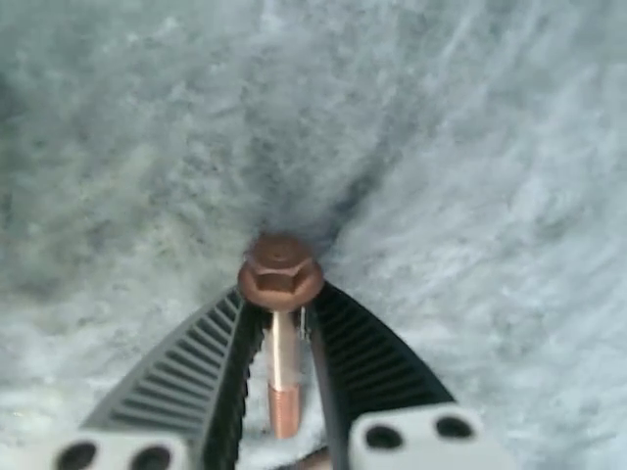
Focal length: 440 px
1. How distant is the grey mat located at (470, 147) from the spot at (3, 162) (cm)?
10.5 centimetres
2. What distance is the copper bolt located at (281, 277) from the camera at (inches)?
4.1 inches
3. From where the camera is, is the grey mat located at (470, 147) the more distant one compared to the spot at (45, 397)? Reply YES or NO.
NO
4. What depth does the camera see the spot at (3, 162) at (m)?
0.095 metres
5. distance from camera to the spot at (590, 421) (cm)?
16.6 centimetres
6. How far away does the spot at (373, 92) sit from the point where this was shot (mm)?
96 millimetres
